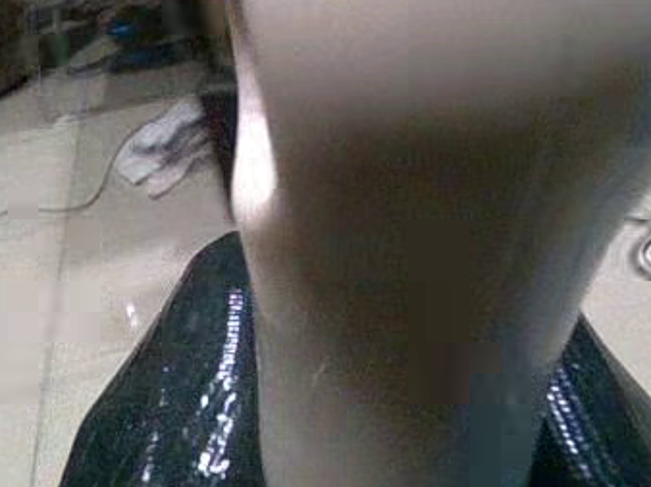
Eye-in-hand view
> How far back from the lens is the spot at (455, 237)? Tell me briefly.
Maybe 6.1 centimeters.
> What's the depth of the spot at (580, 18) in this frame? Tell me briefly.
Close to 5.7 centimeters.
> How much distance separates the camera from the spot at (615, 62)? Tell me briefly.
Its depth is about 5.9 centimeters.
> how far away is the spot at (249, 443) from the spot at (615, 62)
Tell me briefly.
I get 4.0 centimeters.
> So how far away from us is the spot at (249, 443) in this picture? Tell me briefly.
The camera is 6.0 centimeters from the spot at (249, 443).
